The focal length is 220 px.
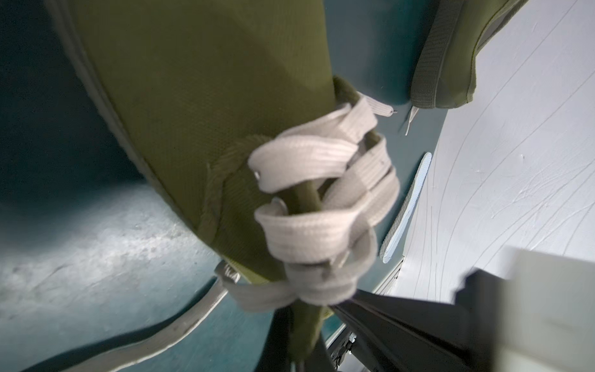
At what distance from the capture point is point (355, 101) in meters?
0.07

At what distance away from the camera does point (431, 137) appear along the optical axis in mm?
457

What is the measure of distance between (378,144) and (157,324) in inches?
5.79

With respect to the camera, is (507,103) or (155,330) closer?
(155,330)

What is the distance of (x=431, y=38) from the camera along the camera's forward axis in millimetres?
253

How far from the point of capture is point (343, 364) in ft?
1.41

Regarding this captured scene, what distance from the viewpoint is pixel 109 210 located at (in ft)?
0.29

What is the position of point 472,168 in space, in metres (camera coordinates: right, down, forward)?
(0.416, -0.040, 0.524)

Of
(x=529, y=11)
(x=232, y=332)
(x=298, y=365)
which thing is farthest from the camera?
(x=529, y=11)

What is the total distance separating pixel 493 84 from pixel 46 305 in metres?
0.70

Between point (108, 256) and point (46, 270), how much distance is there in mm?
18

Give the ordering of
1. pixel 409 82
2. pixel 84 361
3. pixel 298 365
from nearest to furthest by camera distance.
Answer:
pixel 298 365
pixel 84 361
pixel 409 82

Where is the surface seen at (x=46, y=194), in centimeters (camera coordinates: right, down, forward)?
(-8.9, 0.3, 7.4)

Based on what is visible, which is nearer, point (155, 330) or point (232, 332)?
point (155, 330)

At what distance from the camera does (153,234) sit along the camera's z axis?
105 mm

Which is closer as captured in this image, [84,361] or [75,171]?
[75,171]

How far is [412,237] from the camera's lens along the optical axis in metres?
0.64

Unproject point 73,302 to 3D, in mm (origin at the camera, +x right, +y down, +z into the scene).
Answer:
(-95, 46, 90)

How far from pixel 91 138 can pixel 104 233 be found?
38mm

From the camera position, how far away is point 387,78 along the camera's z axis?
232 millimetres

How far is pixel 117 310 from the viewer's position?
0.10 m

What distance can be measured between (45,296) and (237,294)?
75 mm

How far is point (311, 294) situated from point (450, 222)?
0.64m
